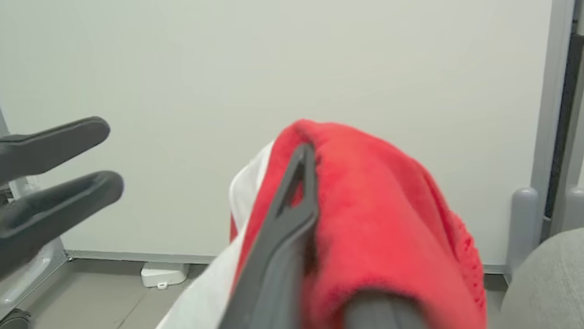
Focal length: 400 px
Question: Depth to the point at 482,184, please. I need it in centimetres. Return JSON.
Answer: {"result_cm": 65.3}

Question: Camera-to-point at 196,248 range (centimetres)? Return JSON.
Answer: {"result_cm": 85.7}

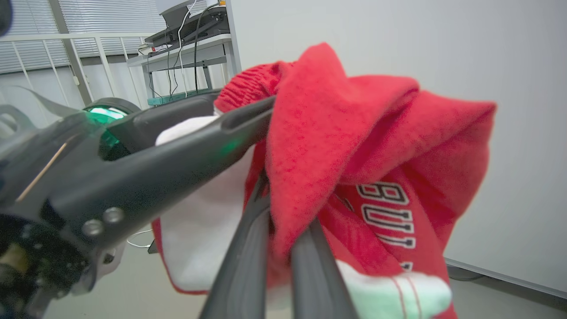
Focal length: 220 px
Question: Depth to the point at 101,52, please. I need it in centimetres. Return JSON.
Answer: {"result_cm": 188.5}

Question: Camera-to-point at 128,28 range (centimetres)? Return JSON.
Answer: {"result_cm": 181.6}

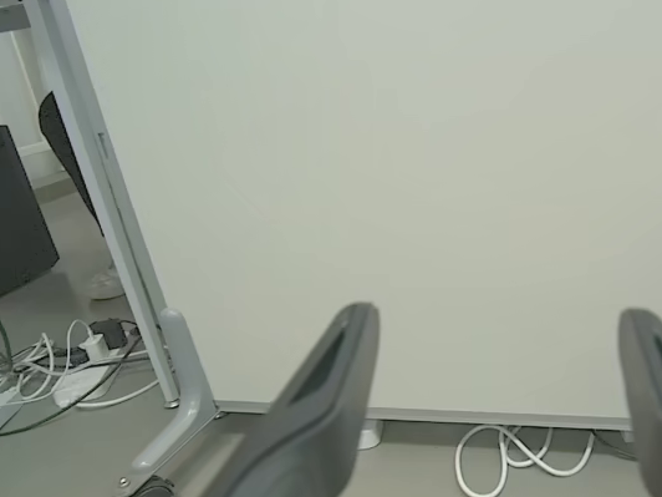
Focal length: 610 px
Question: Depth to the point at 513,492, please. I need it in centimetres. Return JSON.
Answer: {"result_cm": 78.1}

Question: Camera-to-point at 429,165 range (centimetres)? Return JSON.
Answer: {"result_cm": 73.8}

